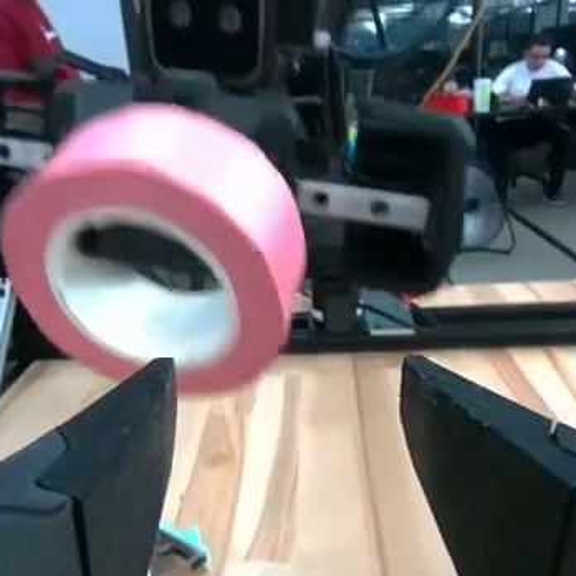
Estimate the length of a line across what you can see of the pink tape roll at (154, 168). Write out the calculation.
Real span ≈ 6.0 cm
Edge pixels: (6, 205), (301, 283)
Span in the image = √((301 - 6)² + (283 - 205)²) = 305 px
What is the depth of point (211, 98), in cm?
16.4
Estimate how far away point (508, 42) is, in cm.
376.0
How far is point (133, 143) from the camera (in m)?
0.098
